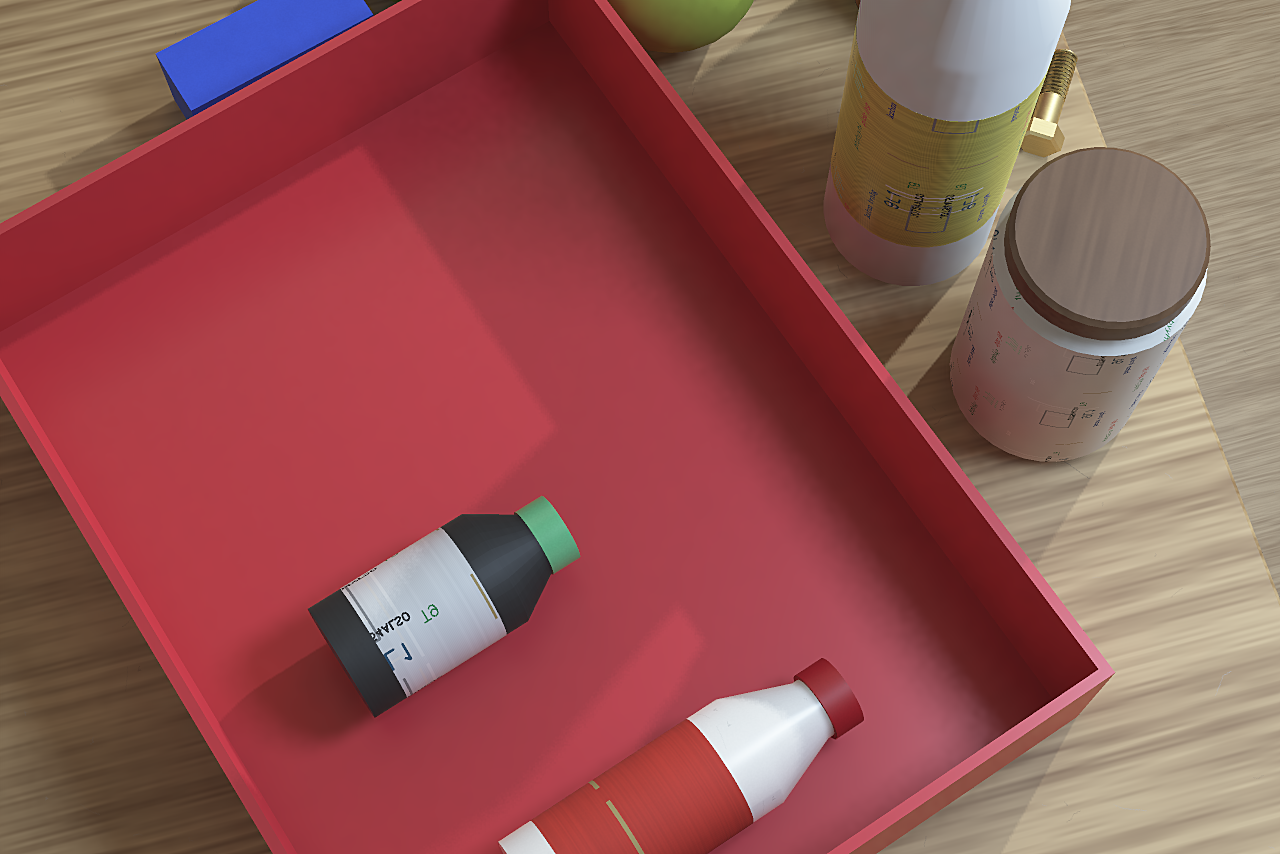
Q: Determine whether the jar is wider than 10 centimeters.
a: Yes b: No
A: b
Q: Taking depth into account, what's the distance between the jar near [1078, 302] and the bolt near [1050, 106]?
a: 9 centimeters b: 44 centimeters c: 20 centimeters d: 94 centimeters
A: c
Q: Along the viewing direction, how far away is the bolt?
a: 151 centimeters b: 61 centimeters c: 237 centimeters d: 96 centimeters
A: d
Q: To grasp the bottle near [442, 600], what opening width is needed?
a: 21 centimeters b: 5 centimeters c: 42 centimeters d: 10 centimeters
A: b
